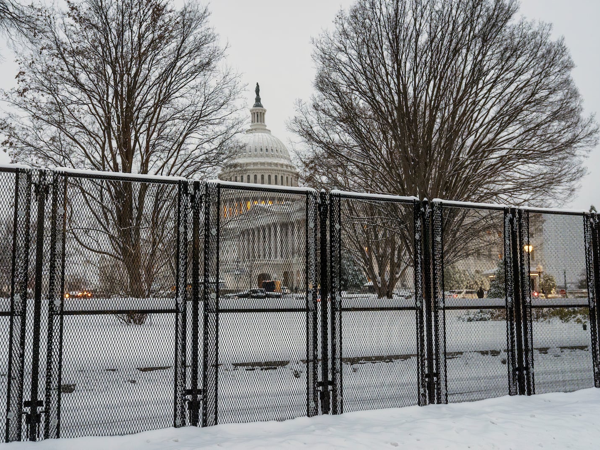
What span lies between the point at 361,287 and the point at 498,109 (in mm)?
16562

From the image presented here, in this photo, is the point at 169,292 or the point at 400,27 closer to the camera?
the point at 169,292

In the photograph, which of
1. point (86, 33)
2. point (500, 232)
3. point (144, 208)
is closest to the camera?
point (144, 208)

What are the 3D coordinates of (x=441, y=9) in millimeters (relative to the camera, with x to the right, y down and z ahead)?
(4917, -7498, 19106)

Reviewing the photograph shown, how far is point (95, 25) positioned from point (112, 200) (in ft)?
44.0

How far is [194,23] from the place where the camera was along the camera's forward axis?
1963 centimetres

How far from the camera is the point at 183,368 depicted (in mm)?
6395

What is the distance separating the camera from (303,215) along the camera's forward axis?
735 centimetres

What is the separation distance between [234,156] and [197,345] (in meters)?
15.8

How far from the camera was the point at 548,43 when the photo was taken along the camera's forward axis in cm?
2074

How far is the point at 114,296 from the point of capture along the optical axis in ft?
20.3

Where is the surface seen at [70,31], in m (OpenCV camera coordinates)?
(-7.80, -6.56, 18.44)

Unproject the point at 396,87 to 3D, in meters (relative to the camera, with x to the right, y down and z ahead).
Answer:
(3.47, -4.93, 19.65)

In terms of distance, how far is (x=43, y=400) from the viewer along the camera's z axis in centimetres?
592

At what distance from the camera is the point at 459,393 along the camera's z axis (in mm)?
8293

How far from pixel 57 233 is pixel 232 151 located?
15.5 m

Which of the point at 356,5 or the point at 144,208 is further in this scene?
the point at 356,5

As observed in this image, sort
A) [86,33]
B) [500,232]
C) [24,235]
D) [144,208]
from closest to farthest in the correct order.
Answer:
1. [24,235]
2. [144,208]
3. [500,232]
4. [86,33]

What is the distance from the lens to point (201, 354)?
6613mm

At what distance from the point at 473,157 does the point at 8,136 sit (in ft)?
55.1

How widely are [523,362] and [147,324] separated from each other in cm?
599

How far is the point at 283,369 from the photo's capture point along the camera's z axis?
23.3 feet
